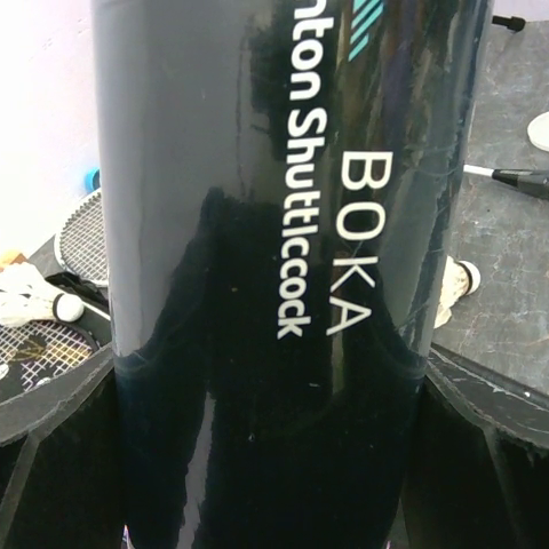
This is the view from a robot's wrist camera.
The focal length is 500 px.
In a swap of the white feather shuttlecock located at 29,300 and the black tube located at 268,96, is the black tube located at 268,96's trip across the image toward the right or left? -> left
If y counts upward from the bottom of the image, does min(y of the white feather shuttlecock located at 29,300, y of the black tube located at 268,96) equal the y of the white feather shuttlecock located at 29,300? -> yes
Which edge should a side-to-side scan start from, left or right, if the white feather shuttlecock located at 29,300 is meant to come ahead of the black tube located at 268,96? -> left
